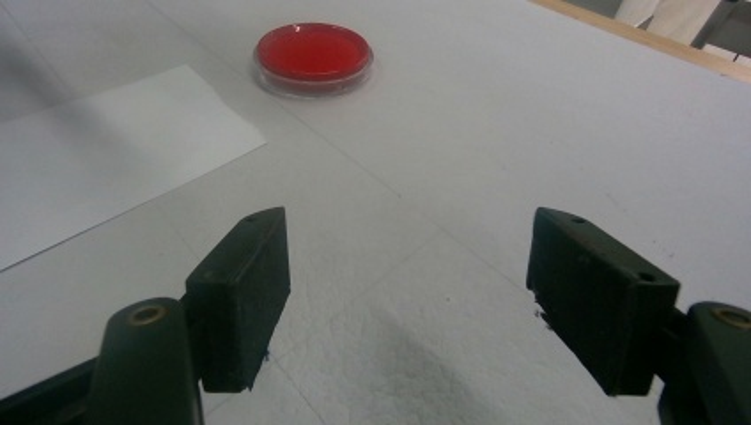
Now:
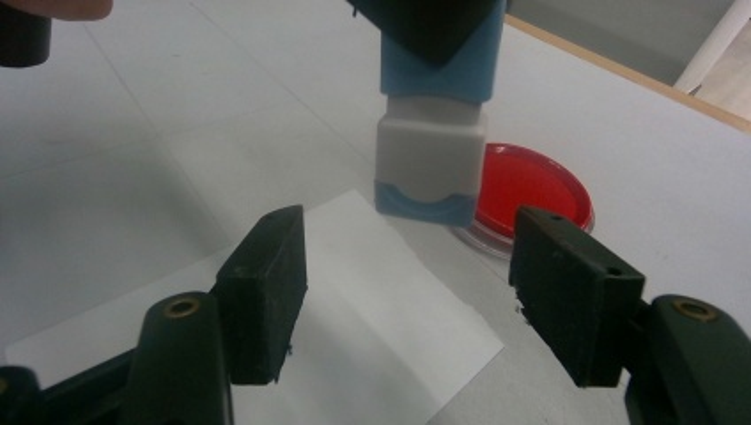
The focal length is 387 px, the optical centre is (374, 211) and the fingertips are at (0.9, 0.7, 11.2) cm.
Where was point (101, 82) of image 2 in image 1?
out of view
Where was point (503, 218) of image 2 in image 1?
[295, 68]
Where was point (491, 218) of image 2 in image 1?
[282, 69]
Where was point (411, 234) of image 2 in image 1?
[224, 89]
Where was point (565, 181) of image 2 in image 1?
[348, 36]
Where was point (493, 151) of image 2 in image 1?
[293, 31]
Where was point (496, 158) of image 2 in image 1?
[296, 35]
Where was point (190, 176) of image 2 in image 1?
[50, 62]
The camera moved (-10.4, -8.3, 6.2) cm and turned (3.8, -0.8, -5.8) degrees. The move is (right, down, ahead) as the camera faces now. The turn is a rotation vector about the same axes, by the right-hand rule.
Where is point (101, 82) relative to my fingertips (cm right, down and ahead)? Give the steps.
Match in image 1: out of view, so can't triangulate
Estimated depth ≈ 24.7 cm
Right of the camera ≈ -17.7 cm
Down from the camera ≈ -8.4 cm
From the fingertips = (right, down, depth) - fingertips = (-17.7, -8.4, 24.7) - (0.9, 0.7, 11.2) = (-18.6, -9.1, 13.5) cm
Between the fingers? no
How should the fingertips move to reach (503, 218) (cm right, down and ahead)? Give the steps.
Match in image 1: (295, 68)
Lens distortion: small
Corrected for the turn = (295, 68) rotated by (-3.8, 0.8, 5.8) degrees = (315, 90)
Disparity in x = 315 - 503 = -188 px
Pixels from centre = 315 - 374 = -59 px
Depth = (focal length · move right - pixels from centre · move ahead) / disparity = (387 · (-10.4) - (-59) · 6.2) / (-188) = (-4024.8 - (-365.8)) / (-188) = -3659 / (-188) = 19.5 cm
Right of the camera = (x - centre x) · depth / focal length = (503 - 374) · 19.5 / 387 = 6.5 cm
Down from the camera = (y - centre y) · depth / focal length = (218 - 211) · 19.5 / 387 = 0.4 cm
From the fingertips = (right, down, depth) - fingertips = (6.5, 0.4, 19.5) - (0.9, 0.7, 11.2) = (5.6, -0.3, 8.3) cm
Between the fingers? no
